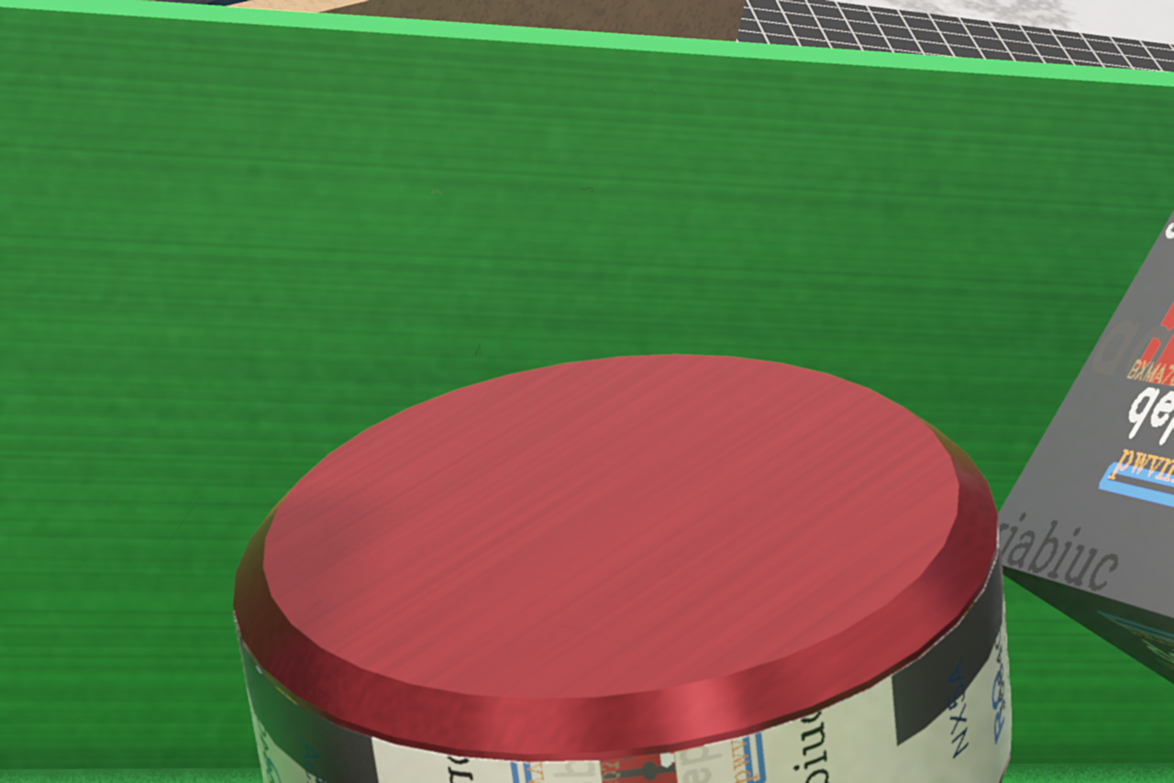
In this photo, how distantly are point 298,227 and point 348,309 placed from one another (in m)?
0.015

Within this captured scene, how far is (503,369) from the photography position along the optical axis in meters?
0.487

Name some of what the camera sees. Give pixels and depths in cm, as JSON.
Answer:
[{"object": "can", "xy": [633, 589], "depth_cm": 36.6}]

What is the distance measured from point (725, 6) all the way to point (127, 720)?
0.790 ft

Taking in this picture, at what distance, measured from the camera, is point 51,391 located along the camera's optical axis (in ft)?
1.537

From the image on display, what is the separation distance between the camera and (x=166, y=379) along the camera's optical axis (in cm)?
47.3

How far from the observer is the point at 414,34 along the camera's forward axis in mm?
458

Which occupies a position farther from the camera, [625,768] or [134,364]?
[134,364]

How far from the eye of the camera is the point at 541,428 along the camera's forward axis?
1.318 ft

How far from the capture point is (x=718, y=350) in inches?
19.52

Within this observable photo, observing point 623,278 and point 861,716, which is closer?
point 861,716

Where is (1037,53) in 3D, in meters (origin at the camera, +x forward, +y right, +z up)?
(0.857, 0.112, 0.084)

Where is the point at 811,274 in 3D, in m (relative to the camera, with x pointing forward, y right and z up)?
(0.494, 0.032, 0.017)

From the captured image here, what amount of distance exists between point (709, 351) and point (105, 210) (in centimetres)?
9.1

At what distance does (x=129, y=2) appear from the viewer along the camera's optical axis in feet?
1.474

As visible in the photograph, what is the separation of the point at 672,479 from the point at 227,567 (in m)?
0.120

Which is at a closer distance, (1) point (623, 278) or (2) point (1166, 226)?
(2) point (1166, 226)

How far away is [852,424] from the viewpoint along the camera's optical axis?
39.4cm
